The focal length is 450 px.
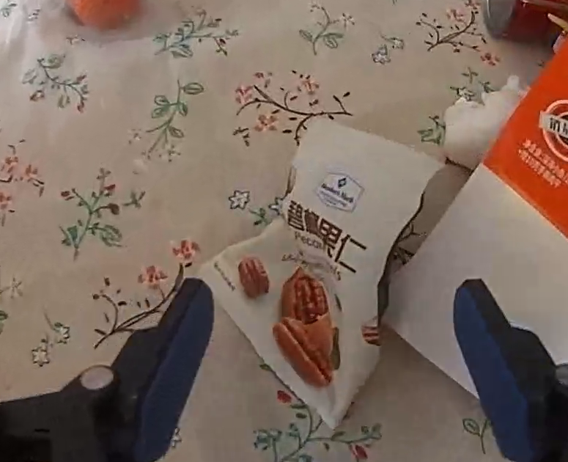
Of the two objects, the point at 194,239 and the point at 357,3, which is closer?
the point at 194,239

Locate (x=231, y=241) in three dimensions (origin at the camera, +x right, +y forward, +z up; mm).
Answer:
(-21, 181, -4)

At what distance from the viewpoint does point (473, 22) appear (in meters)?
0.223

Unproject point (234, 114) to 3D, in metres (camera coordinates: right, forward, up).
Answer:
(-0.023, 0.202, 0.053)

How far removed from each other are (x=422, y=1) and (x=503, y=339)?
0.701 feet

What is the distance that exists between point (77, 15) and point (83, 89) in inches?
1.87

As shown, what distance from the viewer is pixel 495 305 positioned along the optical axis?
0.095 meters

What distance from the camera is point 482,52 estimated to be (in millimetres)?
214

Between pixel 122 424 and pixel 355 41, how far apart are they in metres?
0.207

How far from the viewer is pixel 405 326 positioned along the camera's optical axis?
0.501 feet

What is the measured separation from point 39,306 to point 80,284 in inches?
0.88

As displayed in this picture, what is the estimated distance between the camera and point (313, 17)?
0.729 feet

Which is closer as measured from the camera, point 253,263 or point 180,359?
point 180,359

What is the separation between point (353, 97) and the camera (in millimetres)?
204

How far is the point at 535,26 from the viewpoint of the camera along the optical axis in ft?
0.614

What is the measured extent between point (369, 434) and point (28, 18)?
28.9 centimetres

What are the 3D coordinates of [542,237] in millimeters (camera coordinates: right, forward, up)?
(85, 131, -4)

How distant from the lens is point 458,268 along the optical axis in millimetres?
142

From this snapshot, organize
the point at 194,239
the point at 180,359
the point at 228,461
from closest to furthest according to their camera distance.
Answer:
1. the point at 180,359
2. the point at 228,461
3. the point at 194,239

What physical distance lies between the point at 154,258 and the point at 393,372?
10.4 cm

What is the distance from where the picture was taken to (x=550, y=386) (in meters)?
0.069

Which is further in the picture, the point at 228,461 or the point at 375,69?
the point at 375,69

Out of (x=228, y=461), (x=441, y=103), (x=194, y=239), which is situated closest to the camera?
(x=228, y=461)
